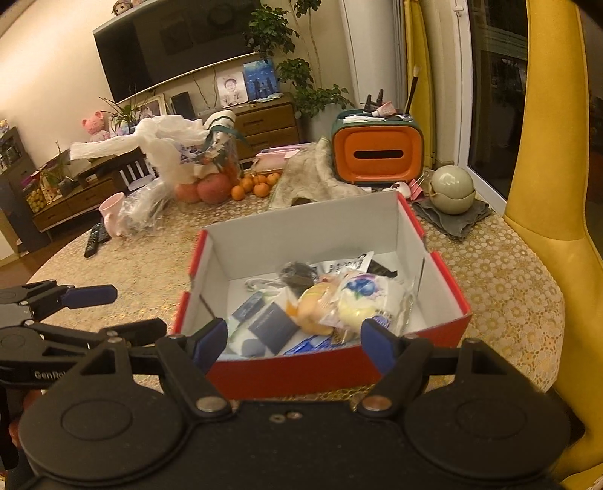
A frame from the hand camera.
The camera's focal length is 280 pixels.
Query: Please determine how far apart the point at (327,245) and the point at (215,185) are.
A) 7.9 inches B) 13.6 inches C) 40.5 inches D) 23.5 inches
Result: B) 13.6 inches
Query: Report the depth value at the point at (165,62).
A) 31.5 inches B) 55.1 inches
Result: B) 55.1 inches
Query: Judge whether the point at (313,231) lies more than 30 inches away from the camera.
A) Yes B) No
Result: B) No
Query: What's the distance from my viewpoint to the point at (156,467)?
A) 1.4 inches B) 4.5 inches C) 3.0 inches D) 2.0 inches
Result: A) 1.4 inches
Query: How far away from the viewer does the point at (190,101) sit?
A) 34.2 inches B) 18.2 inches C) 64.3 inches
Result: C) 64.3 inches
Query: The point at (162,310) is it farther from camera than the point at (215,185)?
A) Yes B) No
Result: B) No
